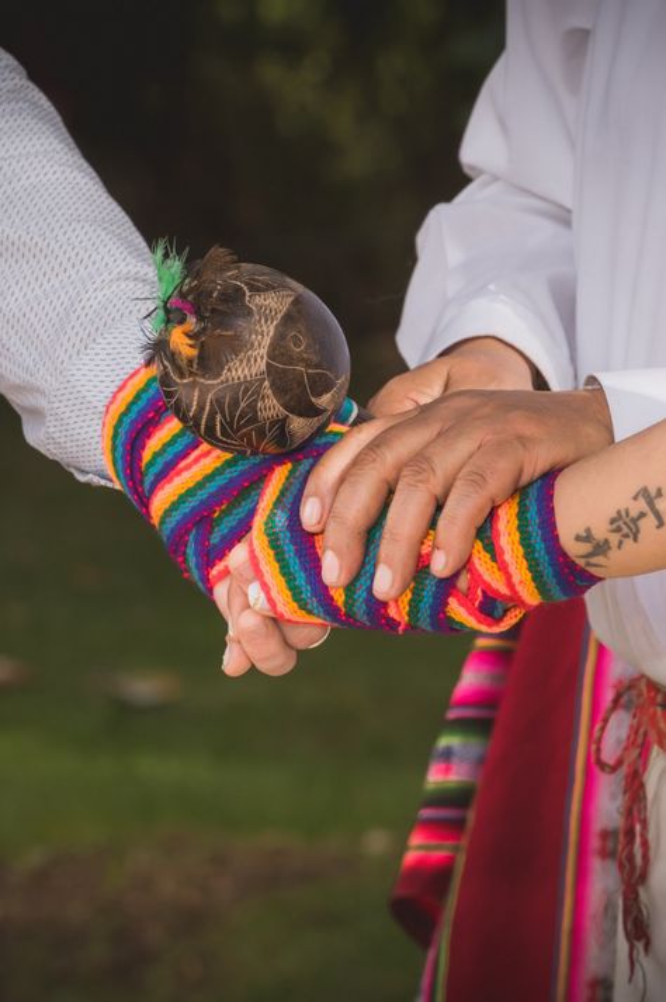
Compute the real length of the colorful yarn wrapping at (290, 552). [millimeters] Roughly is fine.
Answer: About 267 mm.
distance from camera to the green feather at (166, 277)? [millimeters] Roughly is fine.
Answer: Estimated at 1126 mm.
